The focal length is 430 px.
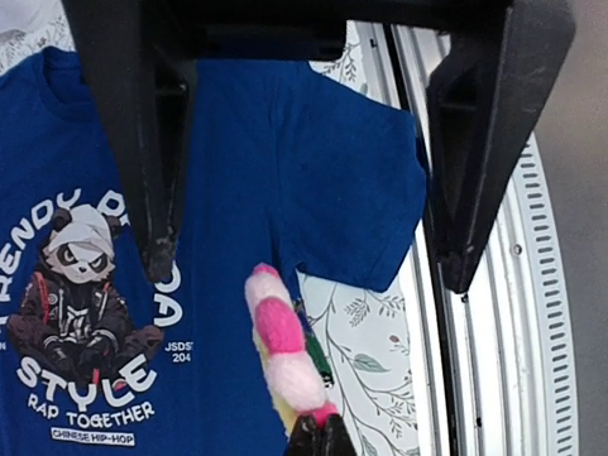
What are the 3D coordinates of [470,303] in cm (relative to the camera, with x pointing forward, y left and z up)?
(37.6, -15.4, -7.1)

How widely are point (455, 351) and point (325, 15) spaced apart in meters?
0.333

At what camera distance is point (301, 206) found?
0.390m

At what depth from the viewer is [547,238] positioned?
385 millimetres

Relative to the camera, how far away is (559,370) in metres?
0.361

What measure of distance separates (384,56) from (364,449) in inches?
15.32

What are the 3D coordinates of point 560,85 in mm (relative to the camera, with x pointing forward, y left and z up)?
(418, -296, 163)

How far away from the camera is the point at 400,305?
0.378m

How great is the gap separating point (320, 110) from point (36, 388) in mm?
401

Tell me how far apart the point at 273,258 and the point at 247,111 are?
0.471 feet

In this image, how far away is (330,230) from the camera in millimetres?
386

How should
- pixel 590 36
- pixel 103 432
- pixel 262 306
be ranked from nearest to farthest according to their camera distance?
pixel 262 306
pixel 103 432
pixel 590 36

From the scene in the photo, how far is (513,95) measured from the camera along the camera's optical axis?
0.284 feet

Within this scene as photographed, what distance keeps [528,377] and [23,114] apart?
1.980 feet

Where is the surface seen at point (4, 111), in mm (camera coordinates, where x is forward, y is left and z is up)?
(411, 354, 132)

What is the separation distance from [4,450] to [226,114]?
43.1 centimetres

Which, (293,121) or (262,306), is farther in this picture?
(293,121)

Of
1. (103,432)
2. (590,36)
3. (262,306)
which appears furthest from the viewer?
(590,36)

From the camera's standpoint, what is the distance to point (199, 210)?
389mm

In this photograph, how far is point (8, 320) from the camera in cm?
37.0

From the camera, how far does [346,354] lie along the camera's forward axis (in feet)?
1.211

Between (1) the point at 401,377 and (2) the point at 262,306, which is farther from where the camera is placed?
(1) the point at 401,377

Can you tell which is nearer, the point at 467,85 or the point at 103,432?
the point at 467,85
